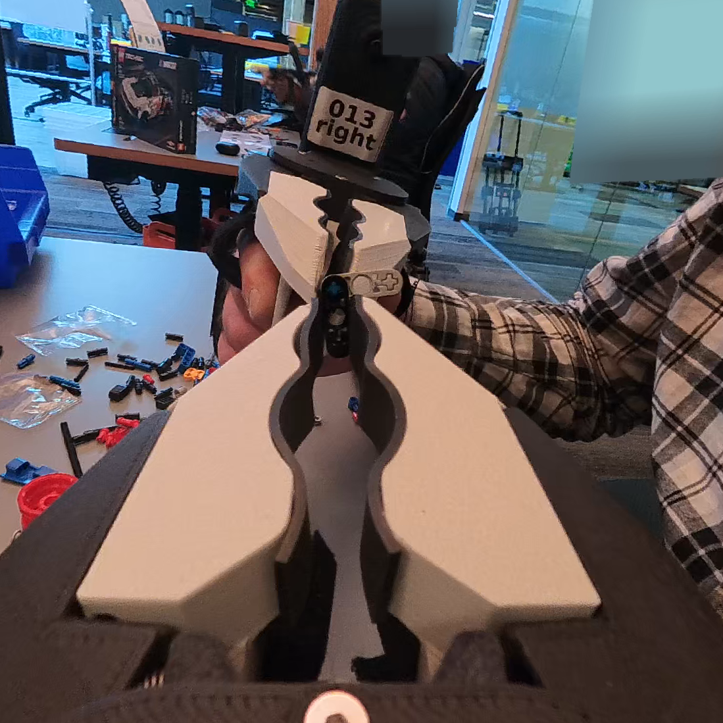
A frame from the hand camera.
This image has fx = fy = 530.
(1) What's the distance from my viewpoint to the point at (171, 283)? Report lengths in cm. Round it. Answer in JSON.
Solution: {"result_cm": 59}
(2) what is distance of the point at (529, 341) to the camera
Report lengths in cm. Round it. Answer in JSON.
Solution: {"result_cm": 39}
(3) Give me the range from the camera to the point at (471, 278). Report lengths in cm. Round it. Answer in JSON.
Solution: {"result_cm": 314}
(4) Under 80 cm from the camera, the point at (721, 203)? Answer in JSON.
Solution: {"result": true}
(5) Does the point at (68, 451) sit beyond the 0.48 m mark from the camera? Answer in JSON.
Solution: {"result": false}
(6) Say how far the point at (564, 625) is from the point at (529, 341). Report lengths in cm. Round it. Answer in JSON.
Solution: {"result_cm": 35}
